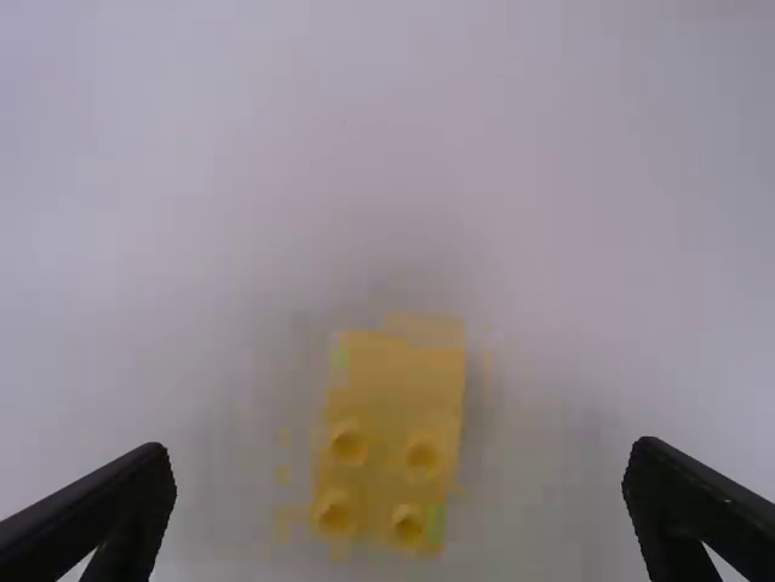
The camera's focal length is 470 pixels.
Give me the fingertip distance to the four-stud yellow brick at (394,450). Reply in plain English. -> Measured at the fingertips, my distance to the four-stud yellow brick at (394,450) is 0.5 in.
